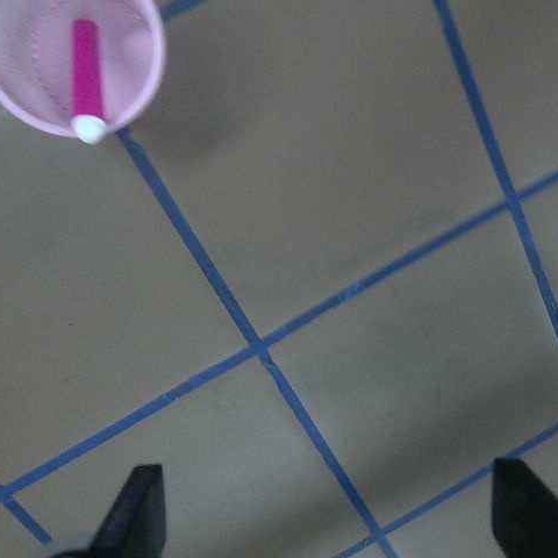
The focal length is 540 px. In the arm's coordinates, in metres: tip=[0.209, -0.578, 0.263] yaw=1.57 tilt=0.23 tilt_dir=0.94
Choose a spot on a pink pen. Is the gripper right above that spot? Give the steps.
Pink pen: pixel (87, 122)
Where the gripper would land: (234, 271)
Offset right in the image ≈ -0.078 m
Offset up in the image ≈ 0.107 m
Image right, in the arm's axes = (cos(yaw), sin(yaw)) = (cos(1.57), sin(1.57)) = (0.001, 1.000)
Image up, in the arm's axes = (-sin(yaw), cos(yaw)) = (-1.000, 0.001)
Move = offset right × image right + offset up × image up = -0.078 × (0.001, 1.000) + 0.107 × (-1.000, 0.001) = (-0.107, -0.078) m
Goal = tip + move = (0.209, -0.578) + (-0.107, -0.078) = (0.102, -0.656) m
Distance to move = √((-0.107)² + (-0.078)²) = 0.132 m
Lined up (within 0.02 m)? 0.132 ≥ 0.02, so no
